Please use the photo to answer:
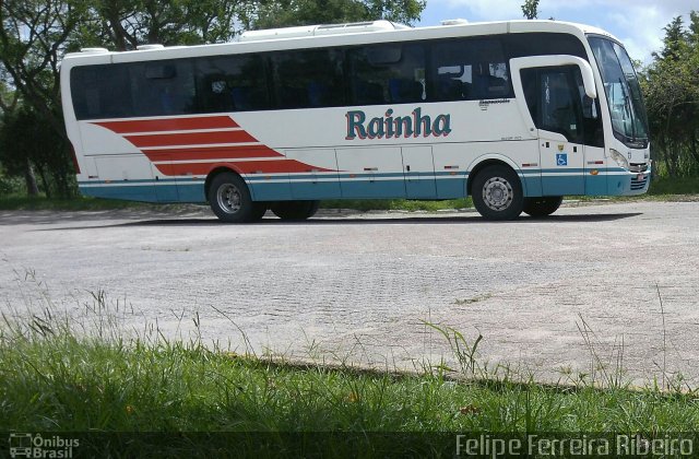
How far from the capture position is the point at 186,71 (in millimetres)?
22906

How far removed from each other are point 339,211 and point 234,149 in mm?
4715

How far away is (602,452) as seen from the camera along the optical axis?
4.21 metres

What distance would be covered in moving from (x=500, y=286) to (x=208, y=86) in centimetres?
1416

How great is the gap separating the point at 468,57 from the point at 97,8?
16.1m

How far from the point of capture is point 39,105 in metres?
36.4

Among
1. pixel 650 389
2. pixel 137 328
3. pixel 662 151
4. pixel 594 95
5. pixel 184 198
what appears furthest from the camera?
pixel 662 151

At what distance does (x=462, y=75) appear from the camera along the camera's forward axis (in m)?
19.8

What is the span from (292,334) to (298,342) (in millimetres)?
365

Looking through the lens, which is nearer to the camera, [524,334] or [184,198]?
[524,334]

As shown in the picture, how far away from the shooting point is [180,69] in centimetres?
2300

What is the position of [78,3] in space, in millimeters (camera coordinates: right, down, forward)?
(-7854, -6527, 32594)

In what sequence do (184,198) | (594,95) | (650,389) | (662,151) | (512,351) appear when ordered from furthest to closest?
(662,151) → (184,198) → (594,95) → (512,351) → (650,389)

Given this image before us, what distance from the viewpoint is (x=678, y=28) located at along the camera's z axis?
1969 inches

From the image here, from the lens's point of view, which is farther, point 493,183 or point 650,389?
point 493,183

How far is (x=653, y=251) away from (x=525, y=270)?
1.86 m

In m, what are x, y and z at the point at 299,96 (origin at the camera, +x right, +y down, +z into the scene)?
(-0.95, -2.55, 21.64)

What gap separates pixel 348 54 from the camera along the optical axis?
69.4ft

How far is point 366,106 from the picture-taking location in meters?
20.9

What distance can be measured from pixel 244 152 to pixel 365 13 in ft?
57.4

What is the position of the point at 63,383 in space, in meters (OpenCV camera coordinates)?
(-1.37, 0.74, 5.41)

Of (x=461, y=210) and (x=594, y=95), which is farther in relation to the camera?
(x=461, y=210)

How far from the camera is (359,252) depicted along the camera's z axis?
13.4 m
